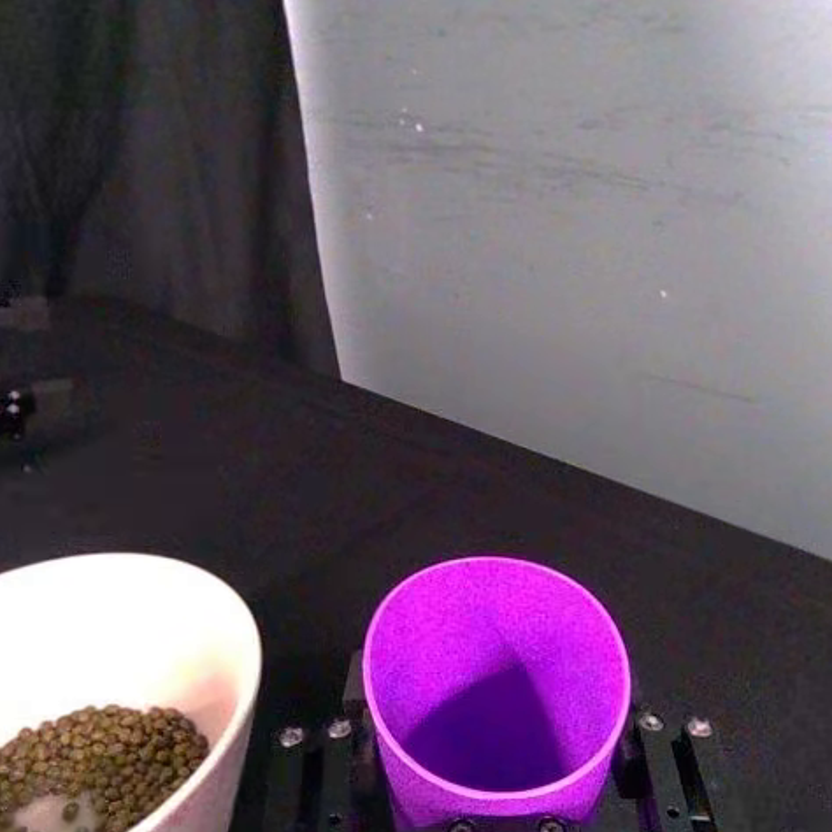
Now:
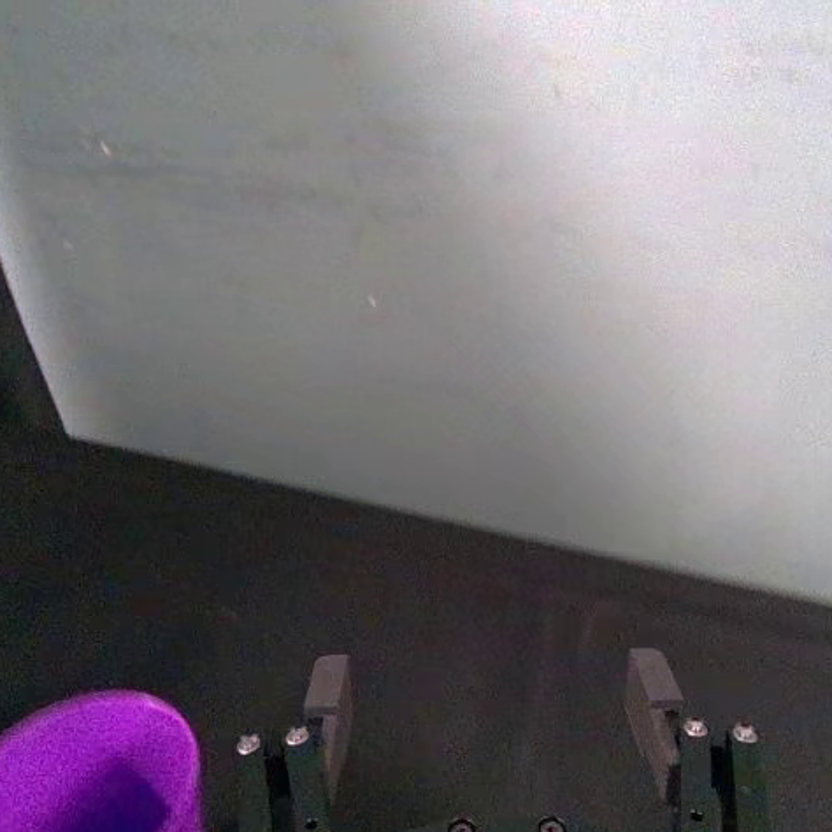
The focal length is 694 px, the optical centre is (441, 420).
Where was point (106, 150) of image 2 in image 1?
[420, 128]
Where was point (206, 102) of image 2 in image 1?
[524, 81]
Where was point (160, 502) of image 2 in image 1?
[456, 461]
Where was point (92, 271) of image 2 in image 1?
[388, 242]
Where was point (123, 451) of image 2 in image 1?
[420, 408]
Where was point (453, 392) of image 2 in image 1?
[740, 398]
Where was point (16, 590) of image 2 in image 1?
[331, 518]
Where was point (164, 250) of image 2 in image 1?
[458, 225]
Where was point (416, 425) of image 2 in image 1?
[691, 428]
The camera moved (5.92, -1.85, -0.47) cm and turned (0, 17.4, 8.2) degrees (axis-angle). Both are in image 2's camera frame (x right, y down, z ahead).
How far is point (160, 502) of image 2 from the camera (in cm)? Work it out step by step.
Match in image 1: (456, 461)
Lens distortion: small
Without the rotation = (456, 461) rotated by (0, -17.4, -8.2) degrees = (247, 476)
Disparity in x = 247 − 160 = 87 px
Pixels from centre = 247 − 441 = -194 px
Depth = (focal length × move right − pixels from centre × move ahead) ÷ disparity = (694 × 5.92 − (-194) × (-0.47)) ÷ 87 = (4108.48 − 91.18) ÷ 87 = 4017.3 ÷ 87 = 46.2 cm
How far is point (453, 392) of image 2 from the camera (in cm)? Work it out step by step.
Match in image 1: (740, 398)
Lens distortion: small
Without the rotation = (740, 398) rotated by (0, -17.4, -8.2) degrees = (508, 375)
Disparity in x = 508 − 453 = 55 px
Pixels from centre = 508 − 441 = 67 px
Depth = (focal length × move right − pixels from centre × move ahead) ÷ disparity = (694 × 5.92 − 67 × (-0.47)) ÷ 55 = (4108.48 − (-31.49)) ÷ 55 = 4139.97 ÷ 55 = 75.3 cm
